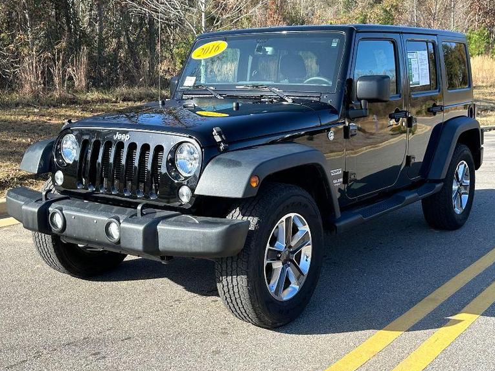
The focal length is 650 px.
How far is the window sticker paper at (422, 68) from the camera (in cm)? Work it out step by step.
Edges: (424, 45), (426, 90)
Actual size ~ 41.3 cm
Size in pixels = sqrt((426 - 424)**2 + (90 - 45)**2) = 45 px
Depth = focal length * actual size / size in pixels = 650 * 41.3 / 45 = 596.6 cm
